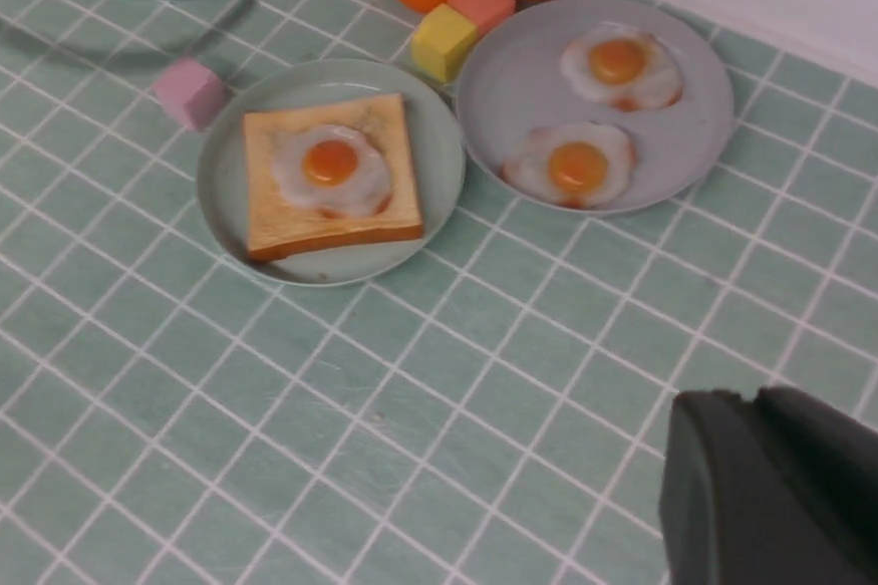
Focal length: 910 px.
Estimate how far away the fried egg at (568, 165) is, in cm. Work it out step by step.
True size ≈ 8.8 cm
Opposite edges: (503, 165), (633, 165)
Size in pixels = 633 − 503 = 130 px
Depth = focal length × true size ÷ size in pixels = 910 × 8.8 ÷ 130 = 61.6 cm
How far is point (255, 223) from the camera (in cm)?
61.5
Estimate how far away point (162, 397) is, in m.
0.577
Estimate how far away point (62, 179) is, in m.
0.673
